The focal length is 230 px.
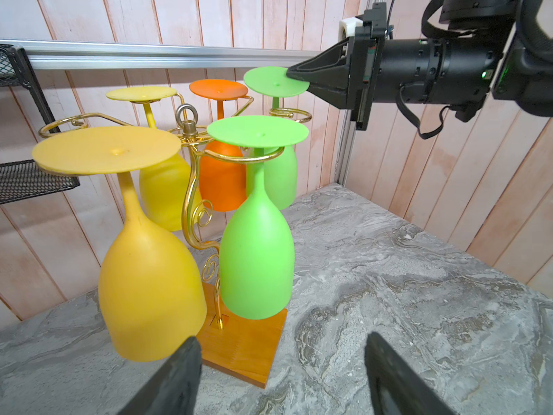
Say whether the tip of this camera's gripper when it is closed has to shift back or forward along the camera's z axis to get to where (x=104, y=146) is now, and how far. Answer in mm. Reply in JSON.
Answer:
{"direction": "forward", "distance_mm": 52}

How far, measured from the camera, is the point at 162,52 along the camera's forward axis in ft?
1.238

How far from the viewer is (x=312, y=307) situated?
17.35 inches

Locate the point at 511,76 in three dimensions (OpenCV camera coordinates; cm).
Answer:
(19.5, -10.1, 18.9)

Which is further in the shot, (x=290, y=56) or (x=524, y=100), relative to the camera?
(x=290, y=56)

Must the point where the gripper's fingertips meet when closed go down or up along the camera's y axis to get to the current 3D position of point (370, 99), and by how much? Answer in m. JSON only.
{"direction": "up", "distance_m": 0.155}

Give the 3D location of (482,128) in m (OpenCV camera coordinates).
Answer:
(0.489, -0.174, 0.539)

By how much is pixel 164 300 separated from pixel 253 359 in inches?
9.12

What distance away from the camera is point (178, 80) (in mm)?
439

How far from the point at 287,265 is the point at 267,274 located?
0.070 feet

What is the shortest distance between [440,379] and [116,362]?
50.2cm

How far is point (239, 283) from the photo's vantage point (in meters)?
0.192

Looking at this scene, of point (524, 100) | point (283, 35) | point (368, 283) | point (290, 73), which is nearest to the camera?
point (524, 100)

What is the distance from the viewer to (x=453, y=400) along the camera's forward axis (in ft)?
1.075

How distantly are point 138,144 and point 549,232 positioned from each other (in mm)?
783

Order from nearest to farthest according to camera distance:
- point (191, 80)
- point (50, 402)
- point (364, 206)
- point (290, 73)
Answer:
1. point (290, 73)
2. point (50, 402)
3. point (191, 80)
4. point (364, 206)

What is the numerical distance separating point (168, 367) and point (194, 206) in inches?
8.21

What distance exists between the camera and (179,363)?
0.078m

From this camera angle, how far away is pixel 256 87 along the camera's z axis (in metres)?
0.251

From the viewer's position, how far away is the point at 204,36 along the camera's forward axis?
439mm

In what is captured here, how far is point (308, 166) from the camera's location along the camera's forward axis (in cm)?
75.7

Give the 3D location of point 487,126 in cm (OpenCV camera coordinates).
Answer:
(49.4, -17.8, 53.3)

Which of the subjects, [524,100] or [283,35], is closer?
[524,100]

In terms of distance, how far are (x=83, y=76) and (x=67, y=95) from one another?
0.035 m

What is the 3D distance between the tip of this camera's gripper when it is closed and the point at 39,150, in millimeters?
161

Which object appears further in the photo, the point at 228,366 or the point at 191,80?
the point at 191,80

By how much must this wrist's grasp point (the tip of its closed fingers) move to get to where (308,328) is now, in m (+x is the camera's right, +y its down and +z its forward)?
(0.054, 0.150, 0.314)
